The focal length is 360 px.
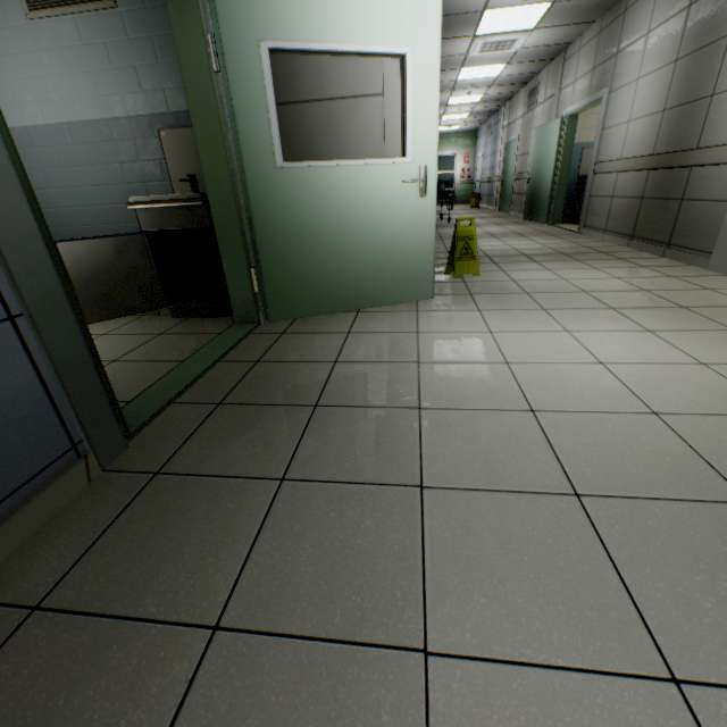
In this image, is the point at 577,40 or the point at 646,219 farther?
the point at 577,40

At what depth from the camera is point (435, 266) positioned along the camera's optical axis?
4.70 metres

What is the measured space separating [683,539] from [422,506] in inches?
28.6

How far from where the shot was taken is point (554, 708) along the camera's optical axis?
71 centimetres

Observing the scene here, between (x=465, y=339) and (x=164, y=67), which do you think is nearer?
(x=465, y=339)

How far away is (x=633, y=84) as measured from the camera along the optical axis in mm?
5082

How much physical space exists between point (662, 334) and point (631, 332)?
6.7 inches

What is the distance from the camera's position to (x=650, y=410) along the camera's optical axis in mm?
1585

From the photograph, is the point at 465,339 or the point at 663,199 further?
the point at 663,199

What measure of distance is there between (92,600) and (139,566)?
118mm

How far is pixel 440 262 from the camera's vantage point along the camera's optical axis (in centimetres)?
489

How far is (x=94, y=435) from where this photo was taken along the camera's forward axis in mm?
1385

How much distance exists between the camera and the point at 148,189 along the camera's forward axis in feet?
10.9

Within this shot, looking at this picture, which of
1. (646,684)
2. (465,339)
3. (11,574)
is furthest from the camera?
(465,339)

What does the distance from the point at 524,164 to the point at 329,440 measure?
1139 cm

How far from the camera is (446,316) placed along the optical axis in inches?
113

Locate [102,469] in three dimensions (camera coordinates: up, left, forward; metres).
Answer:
(-0.42, 1.02, 1.42)

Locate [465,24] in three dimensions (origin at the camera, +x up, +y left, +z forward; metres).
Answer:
(5.53, -1.66, 5.93)

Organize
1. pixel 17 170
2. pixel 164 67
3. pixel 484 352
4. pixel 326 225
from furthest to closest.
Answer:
pixel 164 67 > pixel 326 225 > pixel 484 352 > pixel 17 170

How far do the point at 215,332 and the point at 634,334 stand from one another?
295cm

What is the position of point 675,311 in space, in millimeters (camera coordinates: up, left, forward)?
(382, -2307, 2689)

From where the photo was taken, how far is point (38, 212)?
119 cm

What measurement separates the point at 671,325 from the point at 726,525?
74.1 inches
